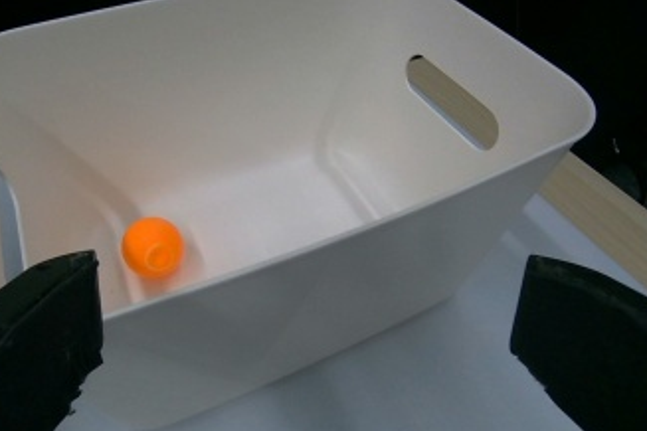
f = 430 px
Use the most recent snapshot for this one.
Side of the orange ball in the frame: left.
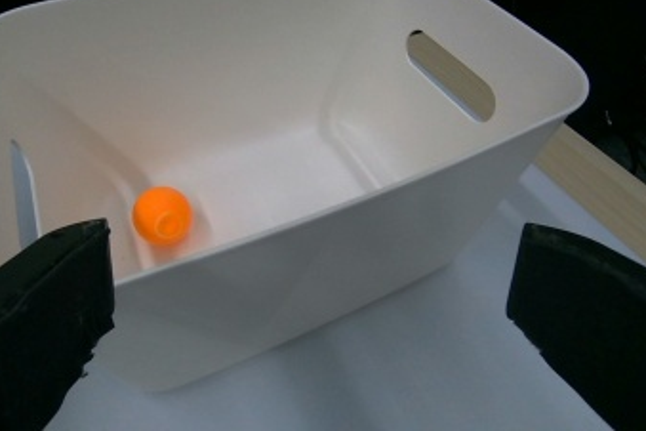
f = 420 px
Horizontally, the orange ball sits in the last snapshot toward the left.
